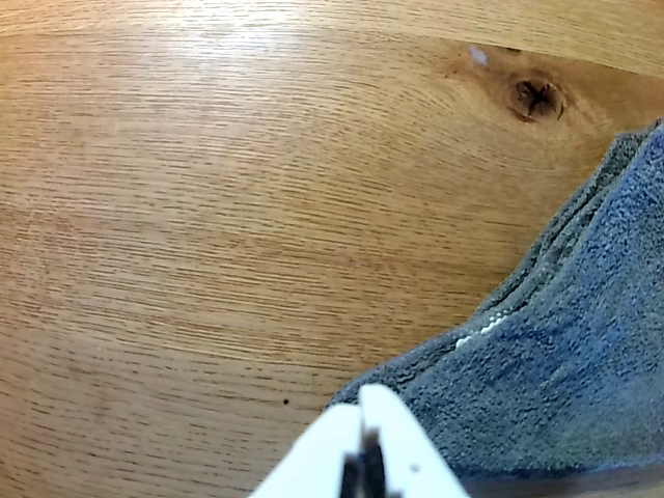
- How far do you reckon pixel column 473, row 210 is from the knot seen at column 535, row 95? Give it in inches.
- 2.1 inches.
- Give me the depth of the knot seen at column 535, row 95. Give it in inches.
- 5.8 inches.
- Along the viewing direction, how far away is the desk seen at column 208, row 208? Give it in inches.
- 5.2 inches.
- Could you work out the distance between the desk seen at column 208, row 208 and pixel column 406, row 231? Give it in inches.
- 2.2 inches.
